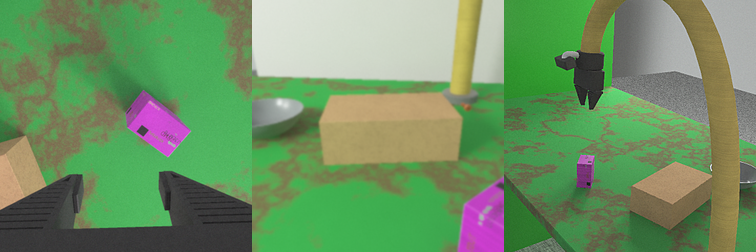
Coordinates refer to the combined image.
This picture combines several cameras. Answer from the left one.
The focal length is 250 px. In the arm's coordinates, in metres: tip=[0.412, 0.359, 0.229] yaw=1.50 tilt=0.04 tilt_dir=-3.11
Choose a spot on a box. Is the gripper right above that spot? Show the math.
Box: at (156, 124)
Going straight down, the gripper lands at: (118, 95)
Offset right in the image: about 0.043 m
Offset up in the image: about -0.023 m
Image right, in the arm's axes = (cos(yaw), sin(yaw)) = (cos(1.50), sin(1.50)) = (0.071, 0.997)
Image up, in the arm's axes = (-sin(yaw), cos(yaw)) = (-0.997, 0.071)
Move = offset right * image right + offset up * image up = 0.043 * (0.071, 0.997) + (-0.023) * (-0.997, 0.071) = (0.026, 0.041) m
Goal = tip + move = (0.412, 0.359) + (0.026, 0.041) = (0.438, 0.400) m
Distance to move = sqrt(0.026^2 + 0.041^2) = 0.049 m
Lined up (within 0.02 m)? 0.049 >= 0.02, so no
